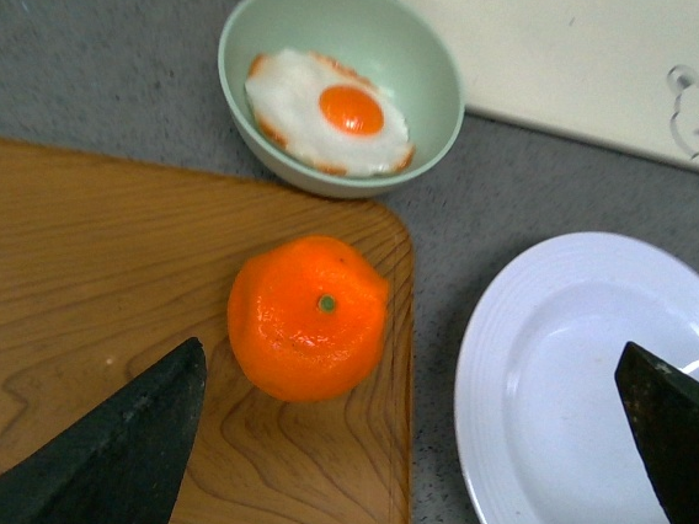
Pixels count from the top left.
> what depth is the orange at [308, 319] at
7.7in
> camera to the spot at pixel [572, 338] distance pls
11.8in
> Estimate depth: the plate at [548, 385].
11.2in
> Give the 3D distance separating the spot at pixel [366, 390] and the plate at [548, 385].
4.5in
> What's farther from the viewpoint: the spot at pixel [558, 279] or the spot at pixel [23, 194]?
the spot at pixel [558, 279]
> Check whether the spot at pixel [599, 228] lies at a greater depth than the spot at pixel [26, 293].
yes
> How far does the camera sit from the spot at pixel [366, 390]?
9.9in
